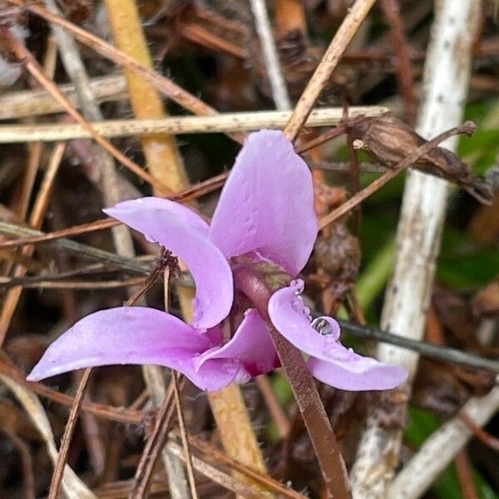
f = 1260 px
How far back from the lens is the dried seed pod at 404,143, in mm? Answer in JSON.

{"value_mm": 116}

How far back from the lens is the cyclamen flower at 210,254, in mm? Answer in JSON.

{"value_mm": 91}

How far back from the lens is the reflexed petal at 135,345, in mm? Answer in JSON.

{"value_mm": 93}

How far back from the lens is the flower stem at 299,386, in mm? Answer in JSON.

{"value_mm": 95}

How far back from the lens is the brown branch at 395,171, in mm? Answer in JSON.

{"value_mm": 113}

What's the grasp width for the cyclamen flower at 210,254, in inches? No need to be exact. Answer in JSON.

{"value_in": 1}

